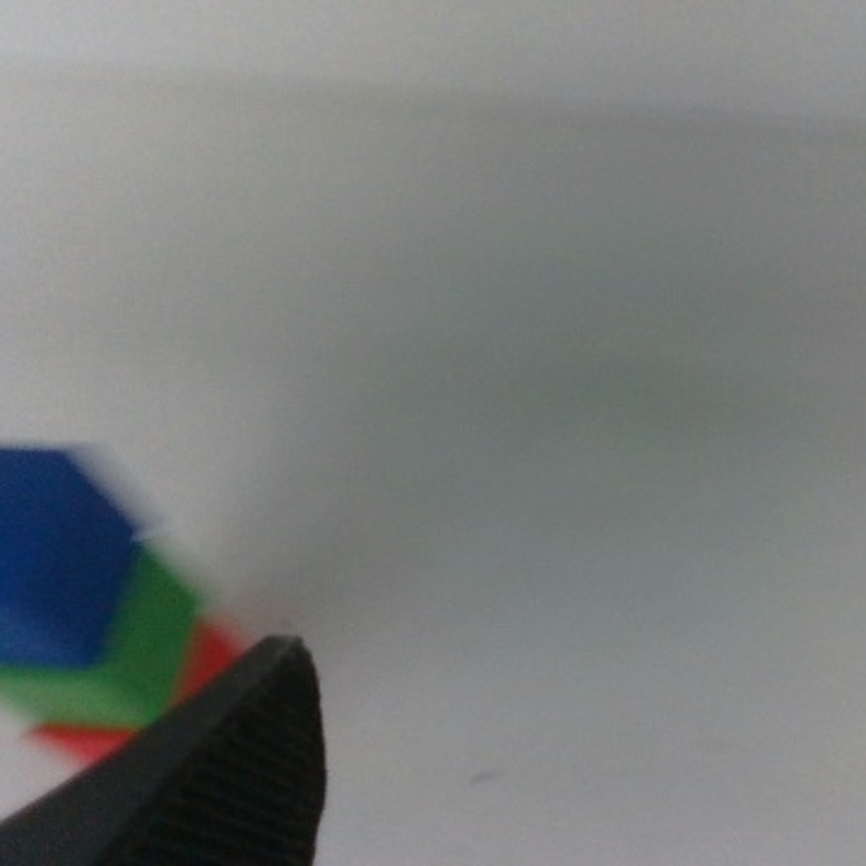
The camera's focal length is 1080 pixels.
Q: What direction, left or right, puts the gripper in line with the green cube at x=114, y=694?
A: Left.
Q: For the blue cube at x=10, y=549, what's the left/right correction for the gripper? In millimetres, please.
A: Left 170 mm.
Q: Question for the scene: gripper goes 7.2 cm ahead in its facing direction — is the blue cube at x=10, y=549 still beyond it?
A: Yes.
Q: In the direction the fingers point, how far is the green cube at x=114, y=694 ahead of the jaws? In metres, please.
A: 0.193 m.
